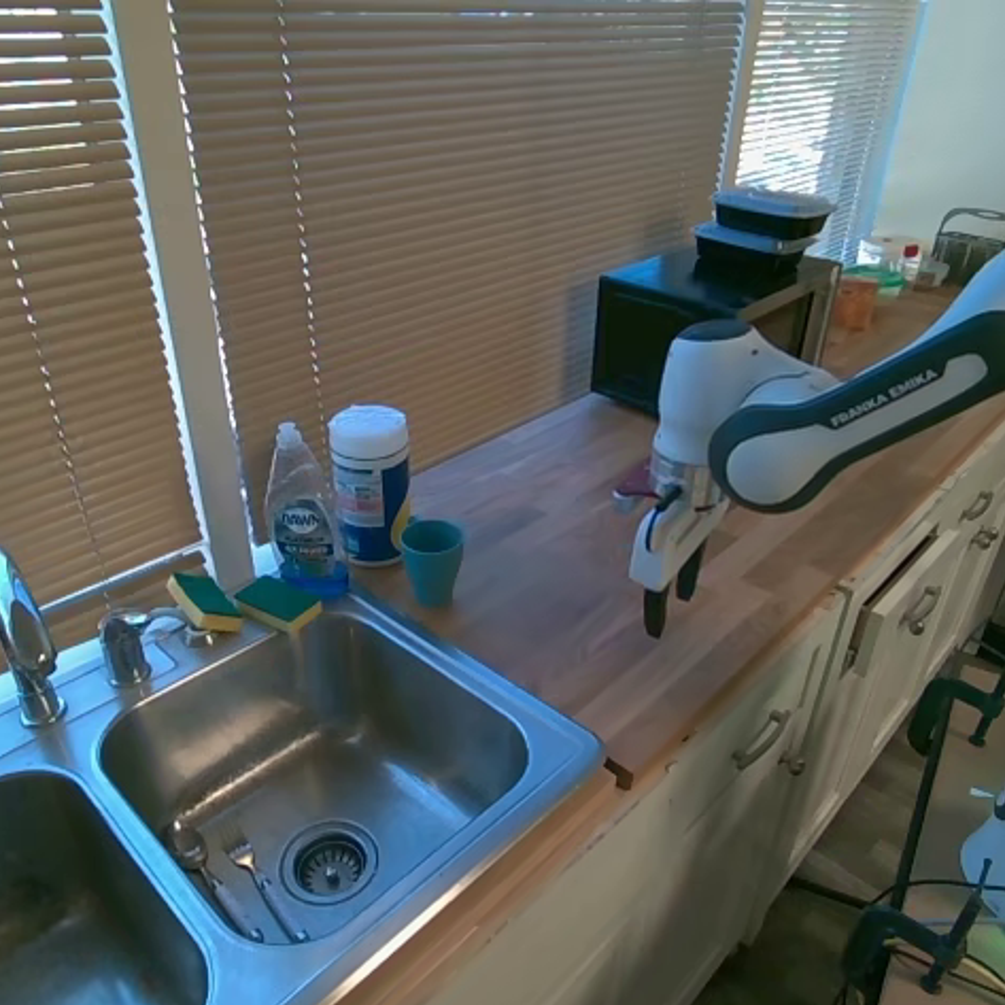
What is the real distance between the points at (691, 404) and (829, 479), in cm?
15.6
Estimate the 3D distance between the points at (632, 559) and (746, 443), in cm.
19.4
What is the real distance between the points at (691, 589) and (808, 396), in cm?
32.6
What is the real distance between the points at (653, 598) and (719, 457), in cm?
23.0
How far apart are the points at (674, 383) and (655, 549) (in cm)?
16.4
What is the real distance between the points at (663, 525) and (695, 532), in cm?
8.8
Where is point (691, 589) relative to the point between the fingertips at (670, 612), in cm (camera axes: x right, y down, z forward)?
2.9, -2.6, 1.6
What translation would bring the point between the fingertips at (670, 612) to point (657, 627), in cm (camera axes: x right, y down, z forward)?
-2.6, 1.1, -4.4
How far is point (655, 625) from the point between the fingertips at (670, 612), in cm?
5.3
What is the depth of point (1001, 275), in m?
0.65
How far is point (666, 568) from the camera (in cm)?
87.3
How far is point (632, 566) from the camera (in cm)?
87.9
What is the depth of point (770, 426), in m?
0.72
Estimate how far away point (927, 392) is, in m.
0.66
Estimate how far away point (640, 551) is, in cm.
86.7
